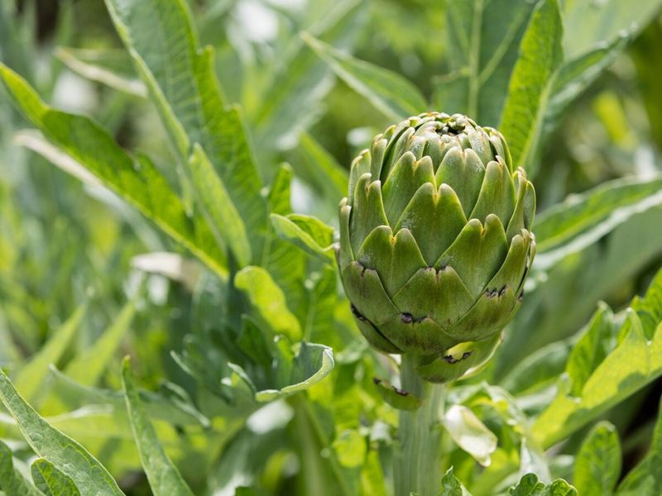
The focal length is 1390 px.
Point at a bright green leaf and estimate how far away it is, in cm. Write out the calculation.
Position in the image: (373, 83)
Opposite edges: (302, 35), (424, 111)
Size in pixels = √((424 − 302)² + (111 − 35)²) = 144 px
Actual size ≈ 7.9 cm
Depth = focal length × actual size / size in pixels = 1390 × 7.9 / 144 = 76.3 cm
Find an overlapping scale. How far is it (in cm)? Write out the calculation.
Position in the image: (433, 220)
Opposite edges: (429, 264), (439, 186)
Size in pixels = √((439 − 429)² + (264 − 186)²) = 79 px
Actual size ≈ 3.2 cm
Depth = focal length × actual size / size in pixels = 1390 × 3.2 / 79 = 56.3 cm
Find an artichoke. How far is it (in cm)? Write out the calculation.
Position in the image: (436, 241)
Opposite edges: (434, 380), (438, 115)
Size in pixels = √((438 − 434)² + (380 − 115)²) = 265 px
Actual size ≈ 10.9 cm
Depth = focal length × actual size / size in pixels = 1390 × 10.9 / 265 = 57.2 cm
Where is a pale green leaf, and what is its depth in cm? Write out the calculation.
Position in the image: (218, 206)
Opposite edges: (194, 145), (247, 264)
Size in pixels = √((247 − 194)² + (264 − 145)²) = 130 px
Actual size ≈ 6.5 cm
Depth = focal length × actual size / size in pixels = 1390 × 6.5 / 130 = 69.5 cm
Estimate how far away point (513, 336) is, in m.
0.852
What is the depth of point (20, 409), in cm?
57.8
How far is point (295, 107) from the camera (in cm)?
87.7
